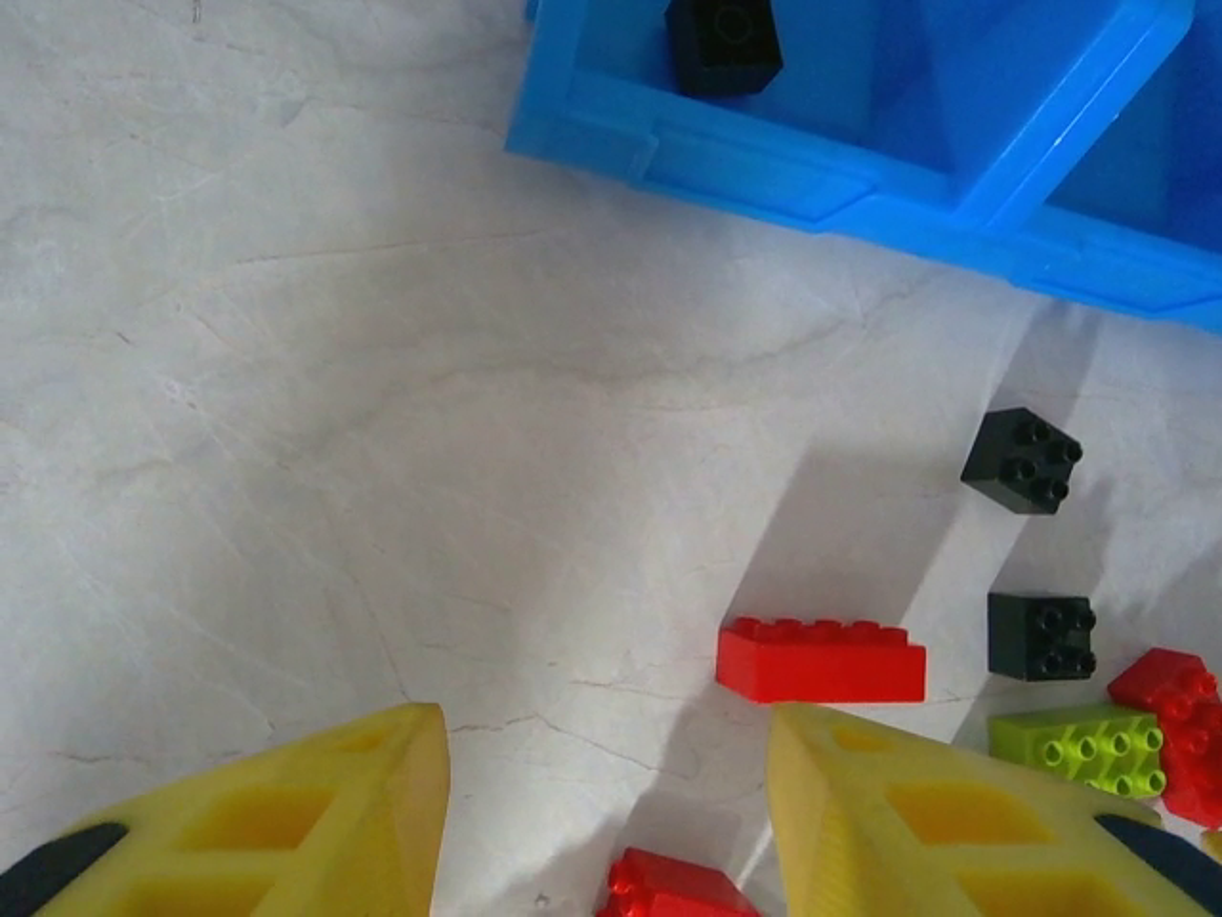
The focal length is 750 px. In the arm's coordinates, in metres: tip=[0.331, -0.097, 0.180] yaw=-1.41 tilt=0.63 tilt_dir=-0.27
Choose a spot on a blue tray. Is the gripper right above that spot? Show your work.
Blue tray: pixel (764, 182)
Where the gripper would land: (461, 620)
Gap right in the image ≈ 0.090 m
Gap up in the image ≈ 0.140 m
Image right, in the arm's axes = (cos(yaw), sin(yaw)) = (cos(-1.41), sin(-1.41)) = (0.160, -0.987)
Image up, in the arm's axes = (-sin(yaw), cos(yaw)) = (0.987, 0.160)
Move = gap right × image right + gap up × image up = 0.090 × (0.160, -0.987) + 0.140 × (0.987, 0.160) = (0.153, -0.066) m
Target = tip + move = (0.331, -0.097) + (0.153, -0.066) = (0.484, -0.163) m
Length of the move = √(0.153² + (-0.066)²) = 0.167 m
Lined up (within 0.02 m)? 0.167 ≥ 0.02, so no
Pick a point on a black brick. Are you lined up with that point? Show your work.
Black brick: pixel (724, 42)
Where the gripper would land: (461, 620)
Gap right in the image ≈ 0.081 m
Gap up in the image ≈ 0.194 m
Image right, in the arm's axes = (cos(yaw), sin(yaw)) = (cos(-1.41), sin(-1.41)) = (0.160, -0.987)
Image up, in the arm's axes = (-sin(yaw), cos(yaw)) = (0.987, 0.160)
Move = gap right × image right + gap up × image up = 0.081 × (0.160, -0.987) + 0.194 × (0.987, 0.160) = (0.204, -0.049) m
Target = tip + move = (0.331, -0.097) + (0.204, -0.049) = (0.535, -0.146) m
Length of the move = √(0.204² + (-0.049)²) = 0.210 m
Lined up (within 0.02 m)? 0.210 ≥ 0.02, so no
